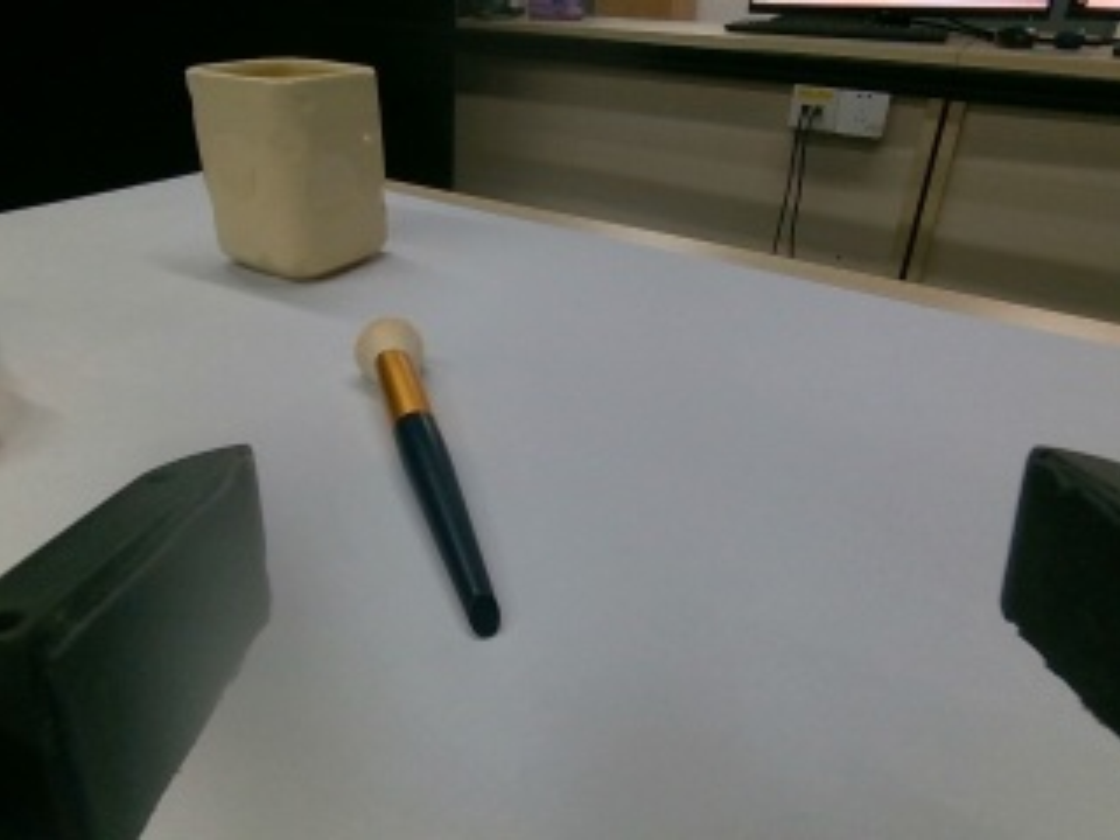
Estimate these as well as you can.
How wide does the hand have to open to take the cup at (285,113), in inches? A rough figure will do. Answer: 4 in or so.
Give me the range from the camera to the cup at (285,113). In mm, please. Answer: Roughly 385 mm from the viewpoint.
